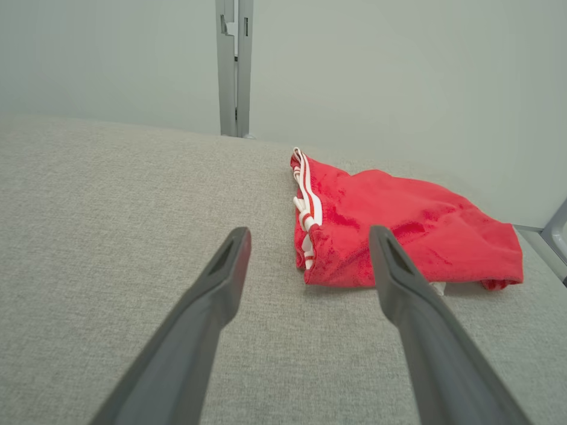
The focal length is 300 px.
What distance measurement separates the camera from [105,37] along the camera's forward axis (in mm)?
661

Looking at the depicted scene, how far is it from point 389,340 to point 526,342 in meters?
0.115

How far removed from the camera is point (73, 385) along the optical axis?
0.167 meters

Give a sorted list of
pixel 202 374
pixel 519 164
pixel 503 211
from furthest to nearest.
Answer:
pixel 503 211
pixel 519 164
pixel 202 374

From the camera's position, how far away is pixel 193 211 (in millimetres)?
286

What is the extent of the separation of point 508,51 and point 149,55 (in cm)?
80.7

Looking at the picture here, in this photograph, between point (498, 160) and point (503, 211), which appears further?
point (503, 211)

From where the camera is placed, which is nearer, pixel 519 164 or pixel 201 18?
pixel 201 18

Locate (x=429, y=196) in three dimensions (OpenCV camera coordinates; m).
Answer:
(0.167, -0.018, 0.332)

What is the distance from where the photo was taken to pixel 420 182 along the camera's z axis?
1.168ft

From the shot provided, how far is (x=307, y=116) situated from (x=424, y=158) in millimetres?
334

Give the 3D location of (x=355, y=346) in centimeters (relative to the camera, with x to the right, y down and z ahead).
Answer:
(4.9, 9.1, 19.9)

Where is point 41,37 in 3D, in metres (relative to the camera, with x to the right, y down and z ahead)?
(-0.547, -0.398, 0.667)

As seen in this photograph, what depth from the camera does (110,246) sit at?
9.47 inches

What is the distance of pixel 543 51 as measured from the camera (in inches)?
24.09

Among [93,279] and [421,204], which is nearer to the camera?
[93,279]

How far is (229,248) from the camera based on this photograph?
0.097 metres

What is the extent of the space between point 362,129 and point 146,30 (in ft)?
1.787

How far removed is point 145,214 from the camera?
274 mm

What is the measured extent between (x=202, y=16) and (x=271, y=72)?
7.15 inches

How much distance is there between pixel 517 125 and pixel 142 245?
87.5 cm

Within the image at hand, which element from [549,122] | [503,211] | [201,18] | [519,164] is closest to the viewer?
[201,18]

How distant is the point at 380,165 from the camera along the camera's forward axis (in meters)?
0.442
